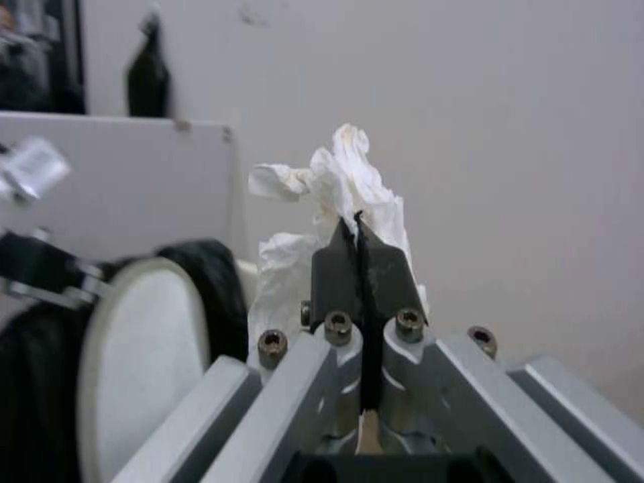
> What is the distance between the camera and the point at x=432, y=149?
0.685 m
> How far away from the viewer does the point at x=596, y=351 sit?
0.561 m
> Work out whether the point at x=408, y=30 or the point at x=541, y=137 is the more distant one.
The point at x=408, y=30
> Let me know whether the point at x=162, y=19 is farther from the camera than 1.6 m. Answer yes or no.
No
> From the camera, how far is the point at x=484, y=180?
0.632 m
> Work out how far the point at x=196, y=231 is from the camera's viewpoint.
0.998 m
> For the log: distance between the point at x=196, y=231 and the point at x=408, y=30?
0.718 m
